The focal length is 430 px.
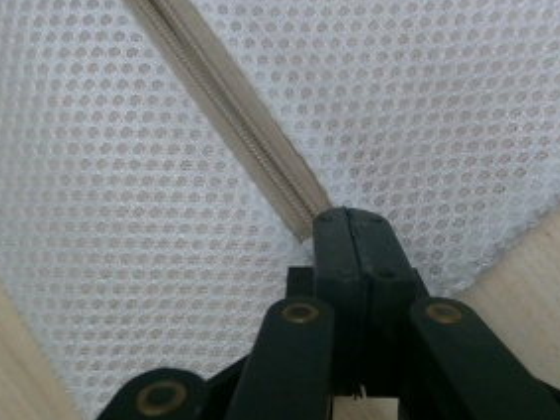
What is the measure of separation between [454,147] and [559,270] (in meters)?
0.041

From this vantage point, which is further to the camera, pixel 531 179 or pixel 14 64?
pixel 14 64

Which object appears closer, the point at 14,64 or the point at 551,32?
the point at 551,32

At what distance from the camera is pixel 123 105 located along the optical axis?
0.126 meters

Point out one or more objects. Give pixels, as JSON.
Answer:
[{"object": "mesh", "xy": [485, 92]}]

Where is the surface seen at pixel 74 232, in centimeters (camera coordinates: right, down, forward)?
(-5.7, 0.6, 12.4)

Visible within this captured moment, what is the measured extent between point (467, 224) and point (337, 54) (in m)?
0.057

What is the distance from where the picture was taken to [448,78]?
0.368ft

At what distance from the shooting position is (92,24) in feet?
0.426

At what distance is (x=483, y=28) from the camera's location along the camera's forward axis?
11.2cm

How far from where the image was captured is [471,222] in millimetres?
108

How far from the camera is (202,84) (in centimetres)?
12.3

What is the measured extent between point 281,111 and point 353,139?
2.1 centimetres

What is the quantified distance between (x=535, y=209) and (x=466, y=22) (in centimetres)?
5.3

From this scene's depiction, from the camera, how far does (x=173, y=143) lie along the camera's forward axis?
4.81 inches

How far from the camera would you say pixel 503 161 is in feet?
0.356

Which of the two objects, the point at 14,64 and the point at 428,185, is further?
the point at 14,64

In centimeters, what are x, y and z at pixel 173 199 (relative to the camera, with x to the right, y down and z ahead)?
(-2.9, -0.3, 12.0)
